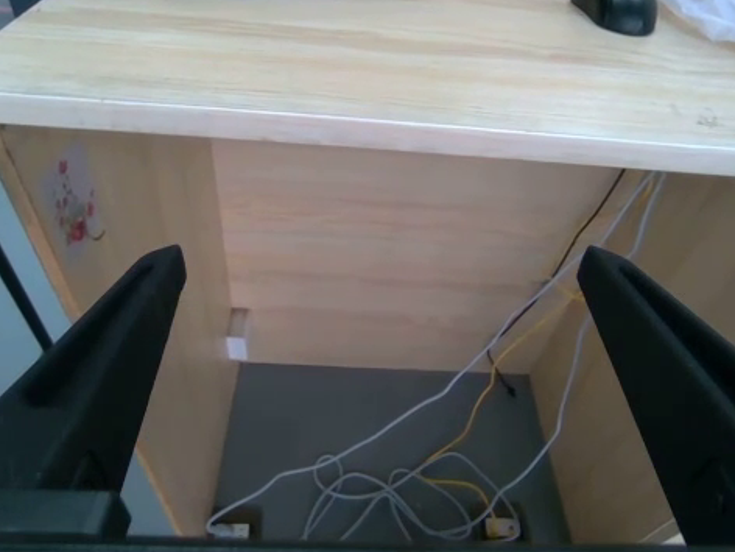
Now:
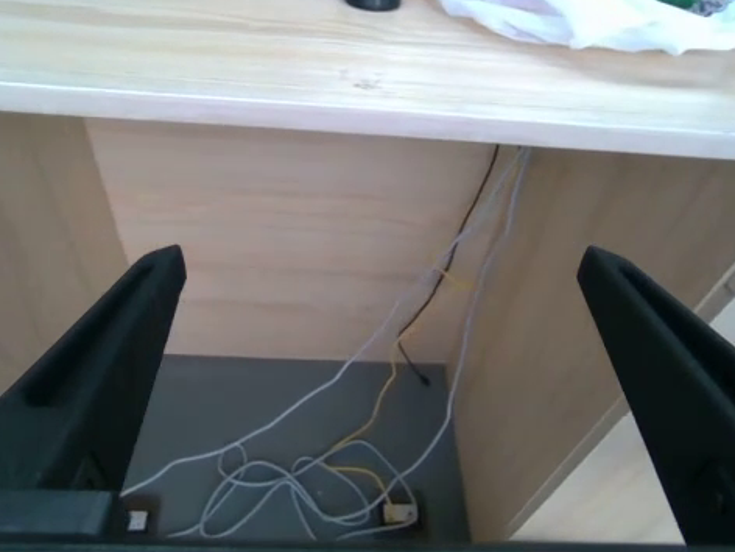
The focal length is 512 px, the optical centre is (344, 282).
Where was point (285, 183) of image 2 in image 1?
[405, 195]
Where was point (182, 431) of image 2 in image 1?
[276, 443]
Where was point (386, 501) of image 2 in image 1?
[490, 516]
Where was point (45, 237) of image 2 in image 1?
[188, 253]
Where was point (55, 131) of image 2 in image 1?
[196, 144]
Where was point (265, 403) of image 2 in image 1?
[355, 414]
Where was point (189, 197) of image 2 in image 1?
[305, 208]
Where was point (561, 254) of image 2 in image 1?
[712, 273]
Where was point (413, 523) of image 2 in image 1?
[516, 538]
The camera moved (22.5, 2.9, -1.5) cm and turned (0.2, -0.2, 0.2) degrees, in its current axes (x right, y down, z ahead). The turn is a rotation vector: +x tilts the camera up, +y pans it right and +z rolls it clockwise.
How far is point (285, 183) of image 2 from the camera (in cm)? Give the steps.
Match in image 1: (405, 195)
Lens distortion: small
Without the rotation = (405, 195) rotated by (-0.2, 0.2, -0.2) degrees = (406, 197)
Shift in x = 406 - 285 = 121 px
Pixels from centre = 406 - 344 = 62 px
Depth = (focal length * move right - pixels from centre * move ahead) / shift = (512 * 22.5 - 62 * (-1.5)) / 121 = (11520 - (-93)) / 121 = 11613 / 121 = 96.0 cm
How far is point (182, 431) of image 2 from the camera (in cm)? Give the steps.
Match in image 1: (276, 443)
Lens distortion: small
Without the rotation = (276, 443) rotated by (-0.2, 0.2, -0.2) degrees = (278, 445)
Shift in x = 278 - 182 = 96 px
Pixels from centre = 278 - 344 = -66 px
Depth = (focal length * move right - pixels from centre * move ahead) / shift = (512 * 22.5 - (-66) * (-1.5)) / 96 = (11520 - 99) / 96 = 11421 / 96 = 119.0 cm
